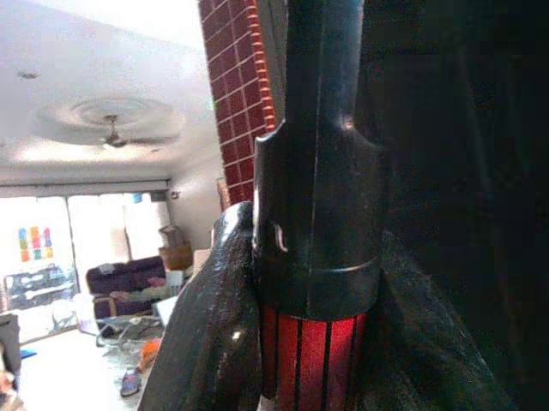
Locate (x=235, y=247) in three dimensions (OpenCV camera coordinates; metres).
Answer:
(-0.008, 0.009, 0.072)

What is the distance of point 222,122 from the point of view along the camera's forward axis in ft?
2.767

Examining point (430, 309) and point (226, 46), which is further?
point (226, 46)

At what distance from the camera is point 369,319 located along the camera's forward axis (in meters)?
0.063

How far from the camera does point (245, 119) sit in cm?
79.4

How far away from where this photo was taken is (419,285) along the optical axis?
0.203 feet

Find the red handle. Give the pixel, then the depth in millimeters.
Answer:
[313,360], 64 millimeters

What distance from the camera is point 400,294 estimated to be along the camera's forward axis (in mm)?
60

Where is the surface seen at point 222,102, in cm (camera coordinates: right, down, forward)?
(-12.8, -24.4, 84.1)

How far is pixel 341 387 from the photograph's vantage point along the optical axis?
0.066 metres

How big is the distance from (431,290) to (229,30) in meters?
0.865

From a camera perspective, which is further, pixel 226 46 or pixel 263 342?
pixel 226 46

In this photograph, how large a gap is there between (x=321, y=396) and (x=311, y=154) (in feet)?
0.152

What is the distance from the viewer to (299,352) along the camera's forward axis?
0.064 m

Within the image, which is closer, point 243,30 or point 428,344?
point 428,344

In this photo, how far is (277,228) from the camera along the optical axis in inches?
2.38

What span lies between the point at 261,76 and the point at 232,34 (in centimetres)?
14.1

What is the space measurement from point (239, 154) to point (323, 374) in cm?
76.4
